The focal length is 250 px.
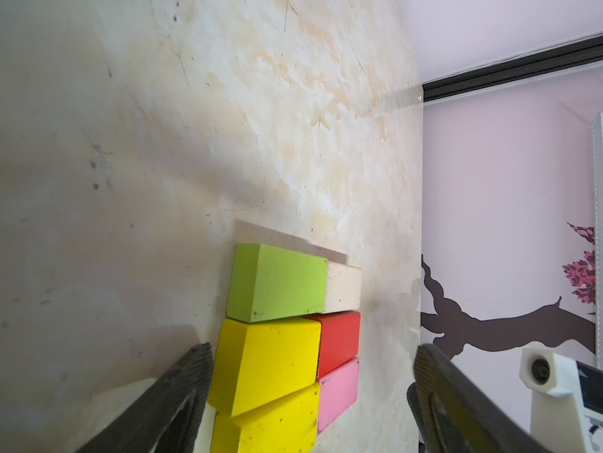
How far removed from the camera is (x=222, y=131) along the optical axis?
0.101 m

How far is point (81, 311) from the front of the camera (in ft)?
0.223

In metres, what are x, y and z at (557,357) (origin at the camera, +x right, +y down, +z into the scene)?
(0.212, 0.101, 0.205)

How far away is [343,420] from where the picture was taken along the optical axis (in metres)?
0.207

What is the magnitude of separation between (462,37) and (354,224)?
0.524 m

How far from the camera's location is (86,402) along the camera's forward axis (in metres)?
0.070

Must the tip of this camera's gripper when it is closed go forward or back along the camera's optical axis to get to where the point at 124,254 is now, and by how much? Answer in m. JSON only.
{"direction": "back", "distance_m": 0.022}

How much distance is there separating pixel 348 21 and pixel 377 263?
0.686 feet

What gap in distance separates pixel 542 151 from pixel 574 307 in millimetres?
280

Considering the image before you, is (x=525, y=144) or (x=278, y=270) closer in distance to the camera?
(x=278, y=270)

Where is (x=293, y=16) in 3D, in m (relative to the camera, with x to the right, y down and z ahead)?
(-0.004, -0.109, 0.136)

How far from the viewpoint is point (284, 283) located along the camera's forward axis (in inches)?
4.50

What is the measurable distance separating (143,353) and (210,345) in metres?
0.025

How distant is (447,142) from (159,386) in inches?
26.99

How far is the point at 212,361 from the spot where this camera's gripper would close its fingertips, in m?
0.037

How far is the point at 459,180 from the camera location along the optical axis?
0.562m

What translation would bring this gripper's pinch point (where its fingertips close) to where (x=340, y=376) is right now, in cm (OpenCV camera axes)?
(2.2, 4.2, 6.7)

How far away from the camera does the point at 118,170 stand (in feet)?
0.239

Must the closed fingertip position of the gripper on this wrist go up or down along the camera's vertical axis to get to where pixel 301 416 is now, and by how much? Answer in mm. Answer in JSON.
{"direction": "down", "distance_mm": 41}

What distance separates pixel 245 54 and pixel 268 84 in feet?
0.053

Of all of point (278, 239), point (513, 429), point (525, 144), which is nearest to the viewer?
point (513, 429)

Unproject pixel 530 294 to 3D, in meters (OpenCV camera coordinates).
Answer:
(0.433, 0.119, 0.467)

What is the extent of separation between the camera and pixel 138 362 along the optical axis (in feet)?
0.261

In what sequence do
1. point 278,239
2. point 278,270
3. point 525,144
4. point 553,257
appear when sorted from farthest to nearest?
point 525,144
point 553,257
point 278,239
point 278,270

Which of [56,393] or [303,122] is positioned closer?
[56,393]

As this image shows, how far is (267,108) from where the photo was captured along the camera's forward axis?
121mm

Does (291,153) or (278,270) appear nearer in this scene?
(278,270)
